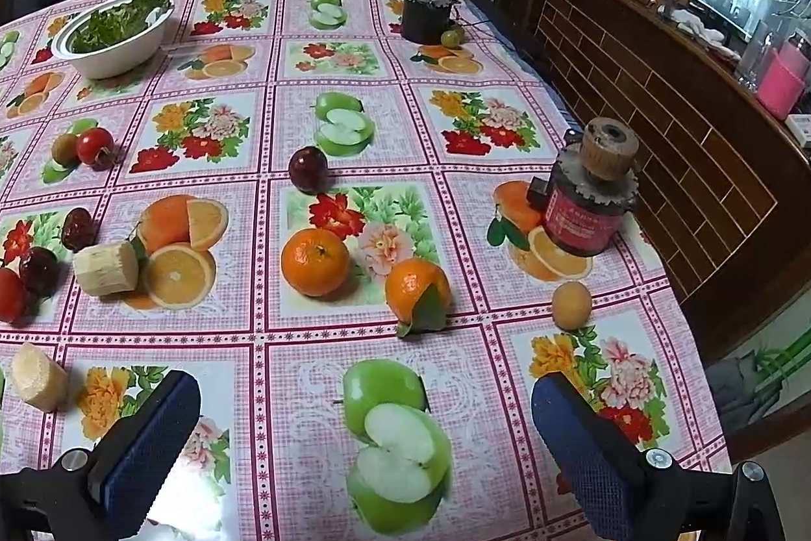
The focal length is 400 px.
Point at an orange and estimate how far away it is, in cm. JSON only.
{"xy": [315, 258], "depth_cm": 19.9}
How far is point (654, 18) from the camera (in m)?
0.575
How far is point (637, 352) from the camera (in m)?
0.200
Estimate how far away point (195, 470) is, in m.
0.152
